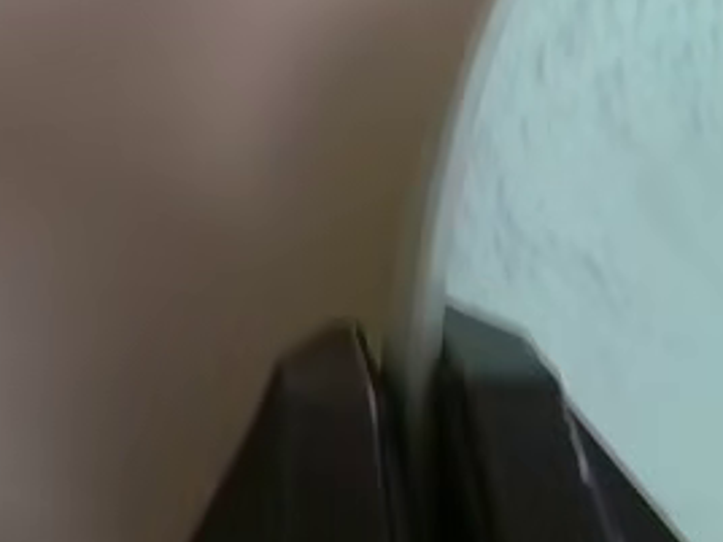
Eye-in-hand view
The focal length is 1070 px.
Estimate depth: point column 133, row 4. 12.2 centimeters
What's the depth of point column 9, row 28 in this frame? 11.4 centimeters
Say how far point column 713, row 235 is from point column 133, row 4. 7.8 centimeters
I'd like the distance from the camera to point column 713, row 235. 14.0 centimeters
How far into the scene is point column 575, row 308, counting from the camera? 12.2 centimeters
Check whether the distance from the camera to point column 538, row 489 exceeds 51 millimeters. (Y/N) Y
